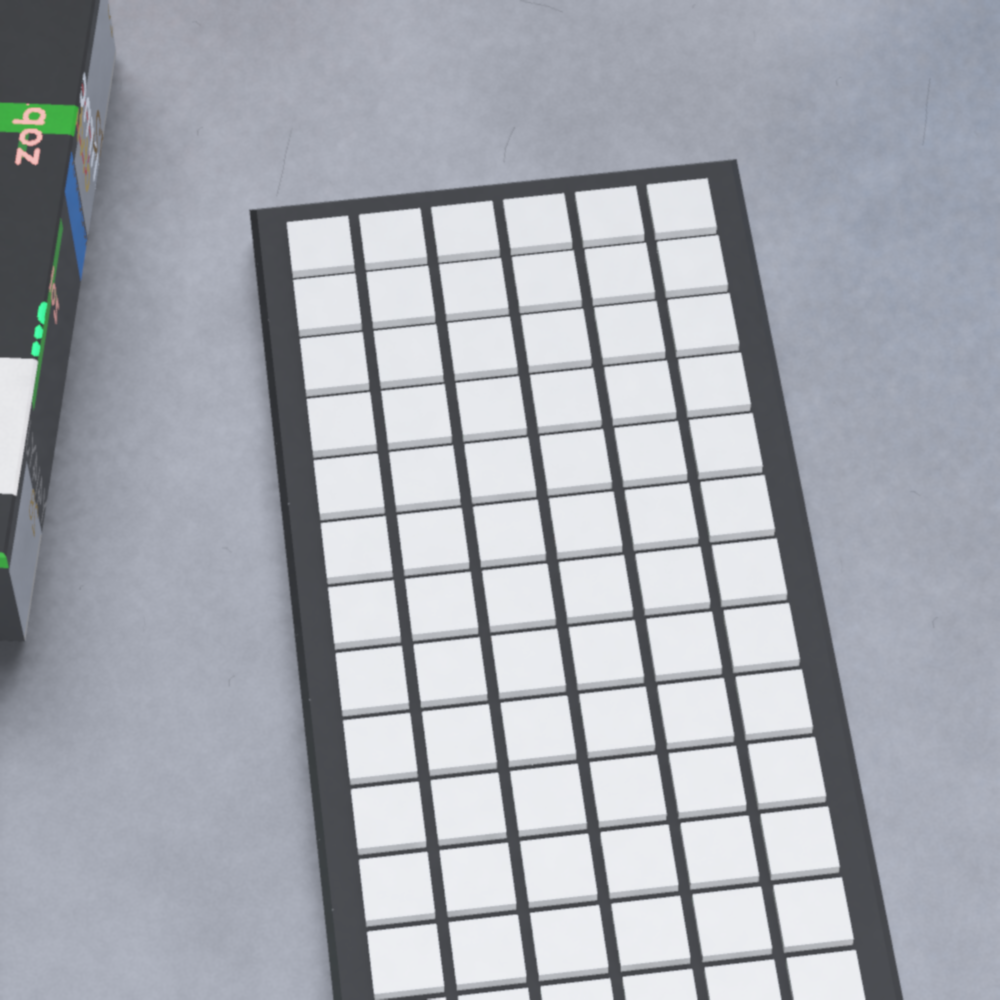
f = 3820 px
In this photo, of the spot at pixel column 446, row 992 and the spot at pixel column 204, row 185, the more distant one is the spot at pixel column 204, row 185.
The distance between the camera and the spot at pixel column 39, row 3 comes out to 1012mm.
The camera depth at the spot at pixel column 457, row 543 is 943mm.
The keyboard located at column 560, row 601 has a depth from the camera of 936mm.
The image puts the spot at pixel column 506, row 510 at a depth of 948mm.
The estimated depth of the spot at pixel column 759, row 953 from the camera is 881mm.
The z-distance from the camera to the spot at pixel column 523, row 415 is 964mm.
